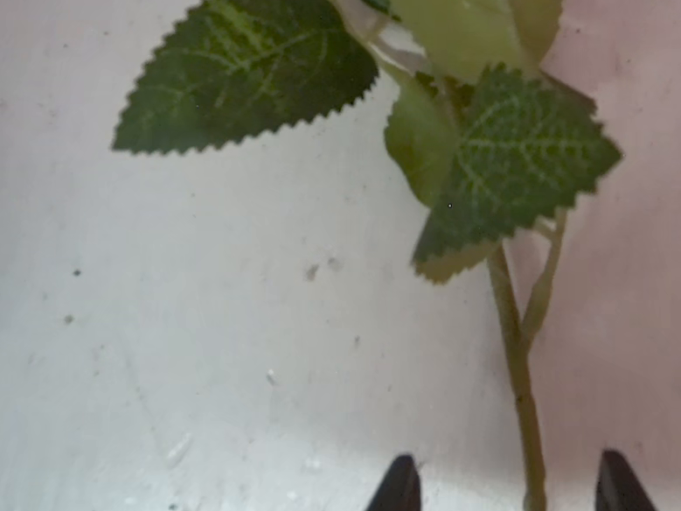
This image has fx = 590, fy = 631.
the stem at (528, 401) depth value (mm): 122
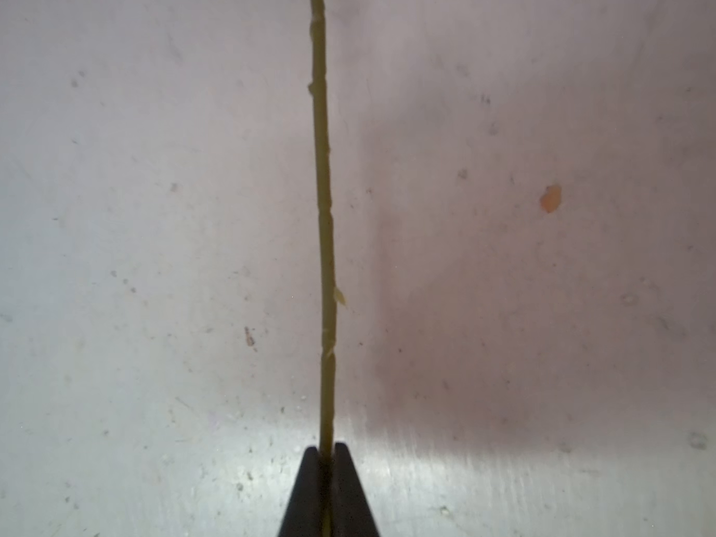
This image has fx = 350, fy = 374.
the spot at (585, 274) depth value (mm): 113
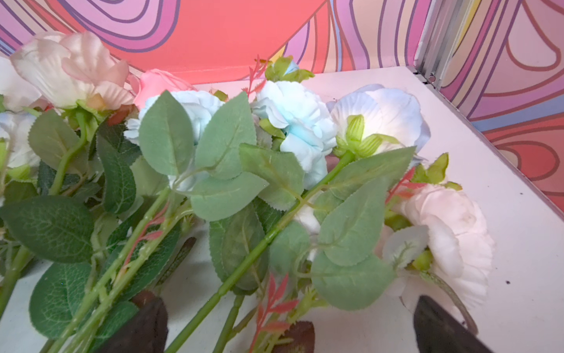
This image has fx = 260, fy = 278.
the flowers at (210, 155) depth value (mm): 153
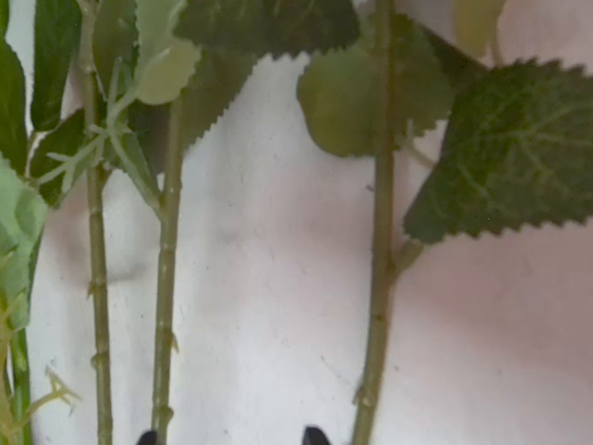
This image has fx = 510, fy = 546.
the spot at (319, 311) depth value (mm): 135
